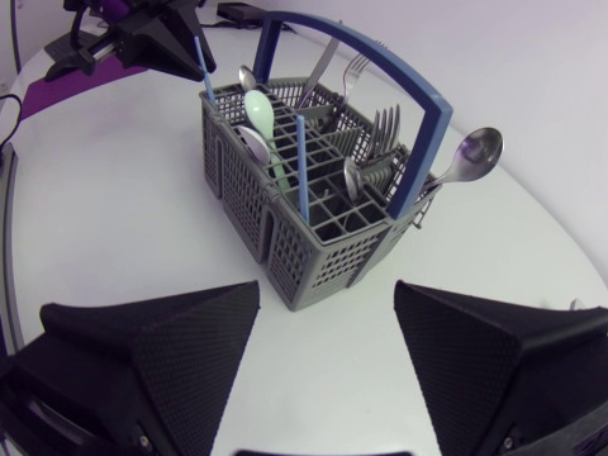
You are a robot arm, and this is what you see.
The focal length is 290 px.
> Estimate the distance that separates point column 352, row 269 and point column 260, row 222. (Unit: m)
0.089
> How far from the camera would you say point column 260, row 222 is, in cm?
24.6
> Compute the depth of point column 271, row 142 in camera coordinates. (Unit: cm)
23.0
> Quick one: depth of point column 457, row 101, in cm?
59.0
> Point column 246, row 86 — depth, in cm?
26.6
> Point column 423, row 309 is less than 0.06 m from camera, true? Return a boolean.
False
